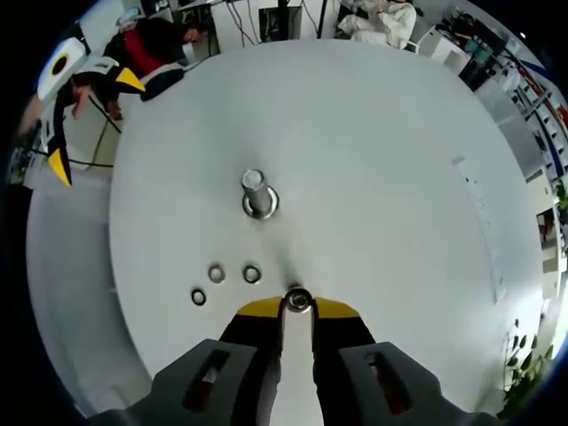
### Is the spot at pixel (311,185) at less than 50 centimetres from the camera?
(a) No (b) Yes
b

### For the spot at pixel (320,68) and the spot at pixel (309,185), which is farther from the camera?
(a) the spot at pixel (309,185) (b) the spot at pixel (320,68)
b

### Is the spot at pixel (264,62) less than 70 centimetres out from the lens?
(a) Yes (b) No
a

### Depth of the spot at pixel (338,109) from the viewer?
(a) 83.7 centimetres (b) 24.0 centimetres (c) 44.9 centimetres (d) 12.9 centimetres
b

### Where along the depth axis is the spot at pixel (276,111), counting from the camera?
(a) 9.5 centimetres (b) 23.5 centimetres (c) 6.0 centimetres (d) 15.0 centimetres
b

